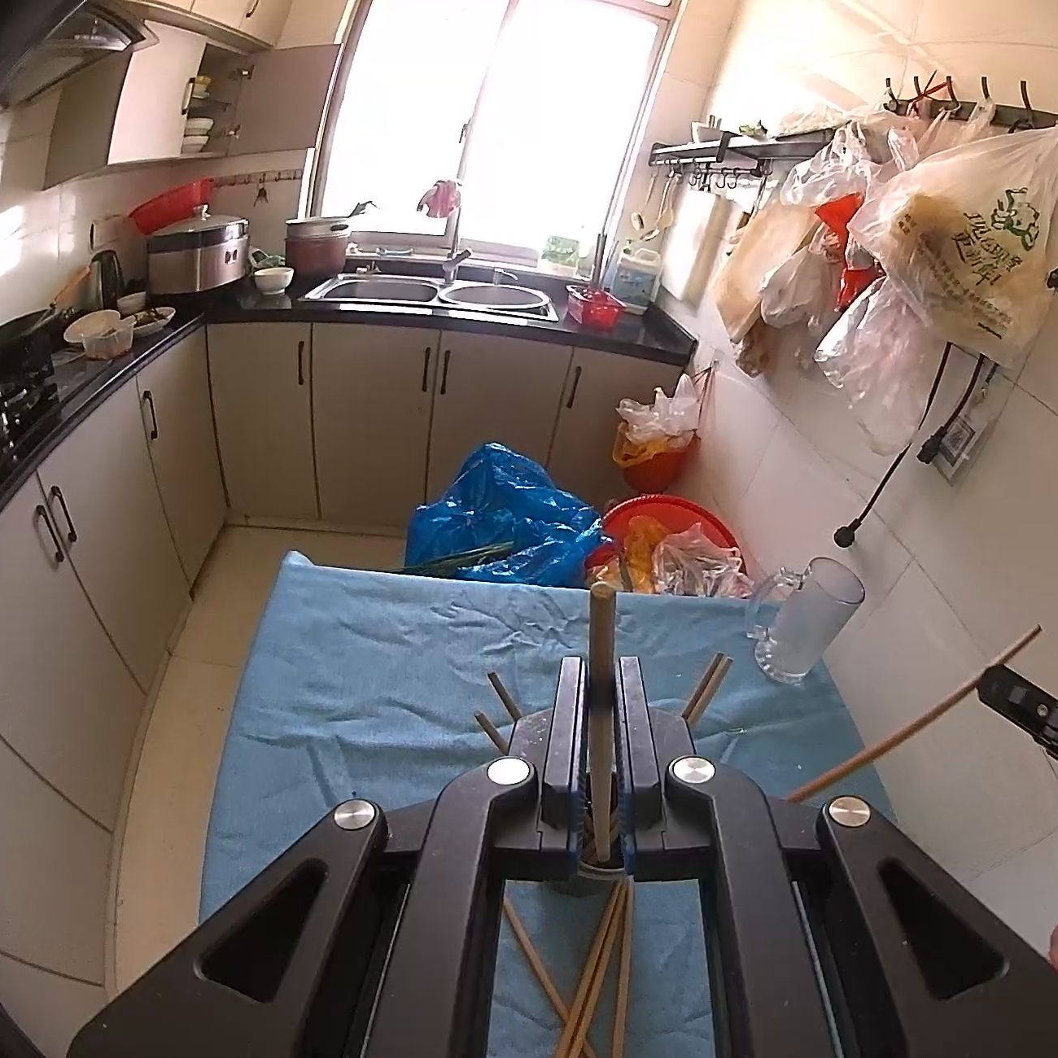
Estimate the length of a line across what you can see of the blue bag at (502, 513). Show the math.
Physical size: about 30.9 cm
Edge pixels: (422, 505), (600, 525)
Size in the image = sqrt((600 - 422)^2 + (525 - 505)^2) = 179 px
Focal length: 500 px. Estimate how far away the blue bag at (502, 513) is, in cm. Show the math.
Depth = focal length * physical size / size in the image = 500 * 30.9 / 179 = 86.3 cm
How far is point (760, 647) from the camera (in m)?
0.612
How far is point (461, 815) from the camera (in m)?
0.068
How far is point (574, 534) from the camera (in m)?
0.792
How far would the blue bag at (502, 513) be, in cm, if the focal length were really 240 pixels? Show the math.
Depth = focal length * physical size / size in the image = 240 * 30.9 / 179 = 41.4 cm
